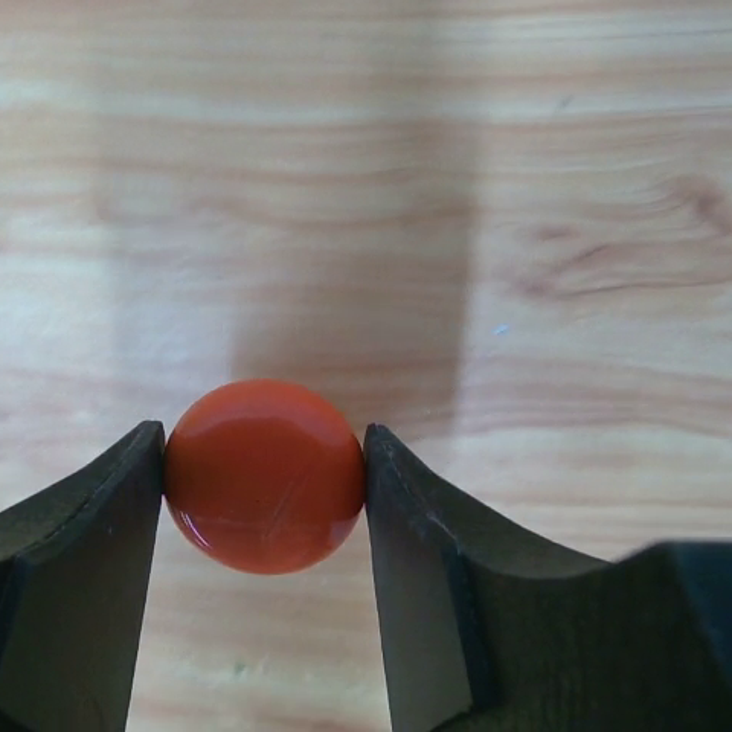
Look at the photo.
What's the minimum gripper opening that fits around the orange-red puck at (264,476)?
I'd put it at 4.6 centimetres.
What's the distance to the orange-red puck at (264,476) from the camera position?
Maybe 13.4 centimetres.
